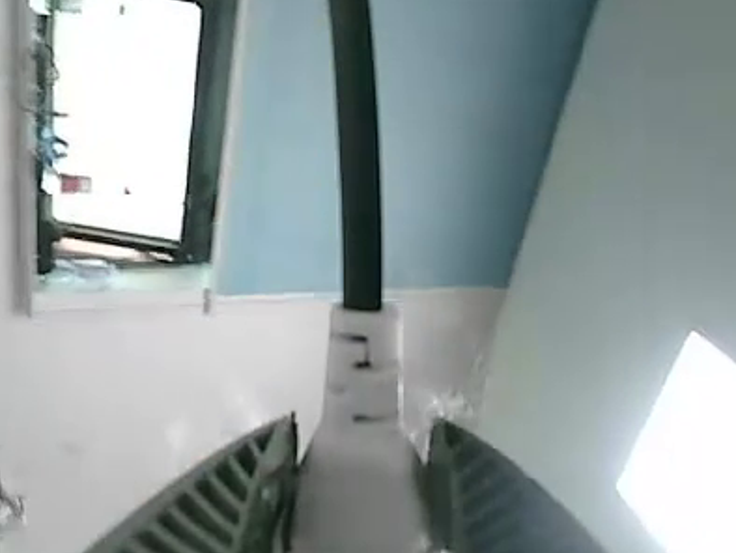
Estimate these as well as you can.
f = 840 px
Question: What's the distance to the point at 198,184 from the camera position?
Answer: Looks like 93.8in.

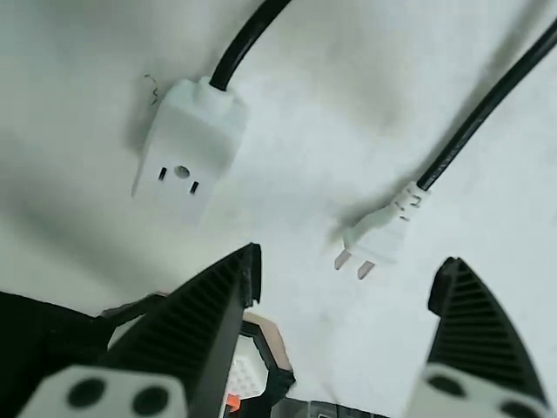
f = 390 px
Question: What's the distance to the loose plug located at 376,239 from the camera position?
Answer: Looks like 6.2in.

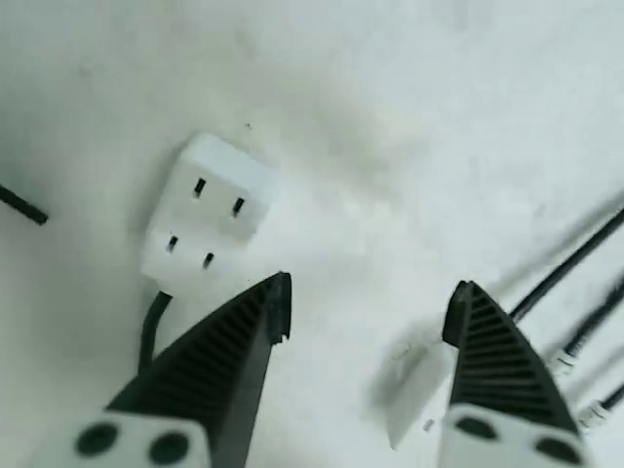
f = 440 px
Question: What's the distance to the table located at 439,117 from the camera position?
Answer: Looks like 5.4in.

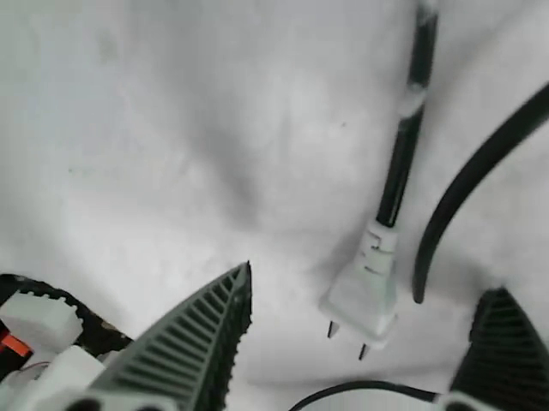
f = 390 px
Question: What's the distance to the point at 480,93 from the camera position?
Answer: Looks like 2.8in.

